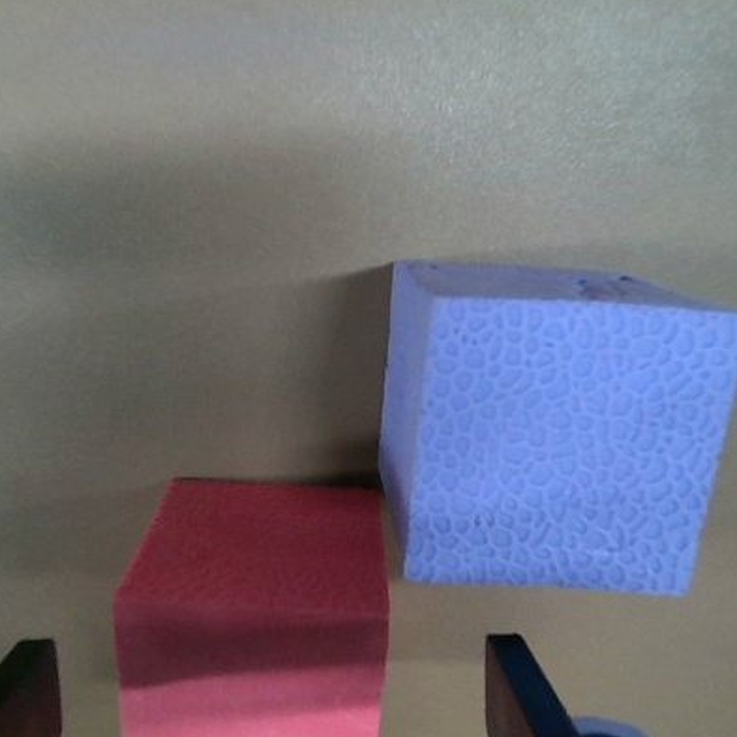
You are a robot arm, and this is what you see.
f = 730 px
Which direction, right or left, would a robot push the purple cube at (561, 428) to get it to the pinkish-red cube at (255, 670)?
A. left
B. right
A
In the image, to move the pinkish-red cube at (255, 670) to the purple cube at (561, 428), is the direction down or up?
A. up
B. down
A
